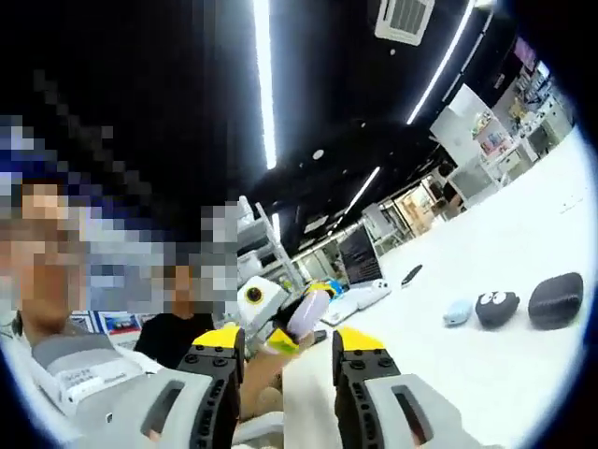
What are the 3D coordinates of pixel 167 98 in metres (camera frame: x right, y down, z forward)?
(-1.160, -1.298, 1.235)

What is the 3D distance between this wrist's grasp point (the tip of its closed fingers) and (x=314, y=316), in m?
0.044

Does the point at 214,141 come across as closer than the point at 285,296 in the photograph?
No

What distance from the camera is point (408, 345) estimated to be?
24.4 cm

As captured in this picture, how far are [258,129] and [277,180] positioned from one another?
1248 millimetres

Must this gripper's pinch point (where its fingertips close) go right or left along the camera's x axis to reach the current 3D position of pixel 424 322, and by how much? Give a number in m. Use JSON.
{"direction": "right", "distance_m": 0.232}

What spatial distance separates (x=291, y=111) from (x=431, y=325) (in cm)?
255.7

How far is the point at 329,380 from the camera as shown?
11.13 inches

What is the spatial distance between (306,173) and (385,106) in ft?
6.442

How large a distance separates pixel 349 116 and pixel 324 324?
298.6 cm

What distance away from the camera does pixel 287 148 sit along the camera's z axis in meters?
2.732

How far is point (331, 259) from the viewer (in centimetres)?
538.3

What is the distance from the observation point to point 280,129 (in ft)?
7.686

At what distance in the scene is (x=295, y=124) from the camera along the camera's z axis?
92.94 inches

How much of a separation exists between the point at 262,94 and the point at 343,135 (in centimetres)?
182.1

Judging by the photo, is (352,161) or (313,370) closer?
(313,370)

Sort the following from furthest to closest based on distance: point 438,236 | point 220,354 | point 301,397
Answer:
point 438,236, point 301,397, point 220,354

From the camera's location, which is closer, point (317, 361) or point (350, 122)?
point (317, 361)

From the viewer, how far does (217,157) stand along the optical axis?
7.579ft

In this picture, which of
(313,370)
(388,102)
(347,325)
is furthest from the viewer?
(388,102)

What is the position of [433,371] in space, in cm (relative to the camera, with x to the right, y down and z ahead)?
(17.2, 16.4, 15.0)

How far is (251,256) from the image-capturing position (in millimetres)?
2183

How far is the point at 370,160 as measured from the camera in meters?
4.010

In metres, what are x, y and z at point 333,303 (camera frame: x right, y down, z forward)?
(0.205, 0.327, 0.917)

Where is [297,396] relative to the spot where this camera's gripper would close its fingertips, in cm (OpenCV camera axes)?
(0.0, 23.2, 14.4)

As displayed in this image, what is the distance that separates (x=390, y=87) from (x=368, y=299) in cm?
323.0

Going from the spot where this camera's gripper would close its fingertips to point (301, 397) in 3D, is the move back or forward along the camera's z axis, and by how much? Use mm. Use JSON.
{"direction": "forward", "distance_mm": 136}
